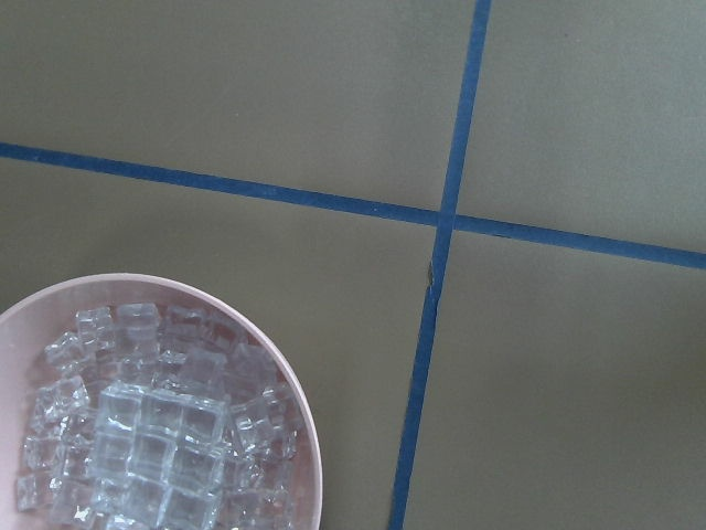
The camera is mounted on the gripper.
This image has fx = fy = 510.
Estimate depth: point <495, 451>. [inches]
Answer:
13.0 inches
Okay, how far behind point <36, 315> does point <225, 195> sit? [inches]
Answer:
3.2 inches
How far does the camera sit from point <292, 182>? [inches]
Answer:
13.7 inches
